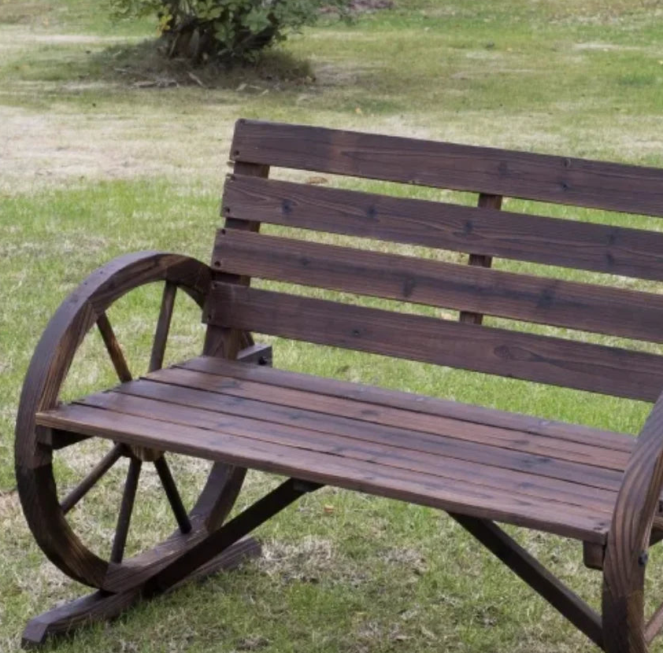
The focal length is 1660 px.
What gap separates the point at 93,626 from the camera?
13.4 feet

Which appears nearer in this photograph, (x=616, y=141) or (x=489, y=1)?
(x=616, y=141)

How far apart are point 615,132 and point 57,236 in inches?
210

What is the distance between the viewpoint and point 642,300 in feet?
12.4

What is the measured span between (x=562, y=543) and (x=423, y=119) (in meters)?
8.47

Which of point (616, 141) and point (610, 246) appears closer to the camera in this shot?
point (610, 246)

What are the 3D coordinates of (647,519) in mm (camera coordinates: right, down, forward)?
(586, 359, 3051)

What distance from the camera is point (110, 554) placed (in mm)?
4454

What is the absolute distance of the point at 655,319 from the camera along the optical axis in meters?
3.76

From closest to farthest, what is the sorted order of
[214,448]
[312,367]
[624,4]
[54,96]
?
[214,448]
[312,367]
[54,96]
[624,4]

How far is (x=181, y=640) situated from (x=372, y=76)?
38.9ft

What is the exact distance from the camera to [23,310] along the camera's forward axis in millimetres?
6869

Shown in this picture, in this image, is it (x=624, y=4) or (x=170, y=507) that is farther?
(x=624, y=4)

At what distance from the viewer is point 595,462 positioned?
11.8 feet

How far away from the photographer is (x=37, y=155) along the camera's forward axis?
426 inches

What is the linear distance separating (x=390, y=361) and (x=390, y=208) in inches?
83.4

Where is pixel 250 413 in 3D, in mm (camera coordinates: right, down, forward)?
(-190, 204, 3890)

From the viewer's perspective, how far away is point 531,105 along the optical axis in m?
13.8

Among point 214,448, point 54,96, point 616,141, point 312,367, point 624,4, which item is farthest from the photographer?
point 624,4

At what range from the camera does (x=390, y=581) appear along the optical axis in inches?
174

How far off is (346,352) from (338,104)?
7.46 metres

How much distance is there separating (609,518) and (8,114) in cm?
1031

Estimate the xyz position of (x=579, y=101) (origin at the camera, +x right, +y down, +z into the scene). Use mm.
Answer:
(2107, -1915, 13981)
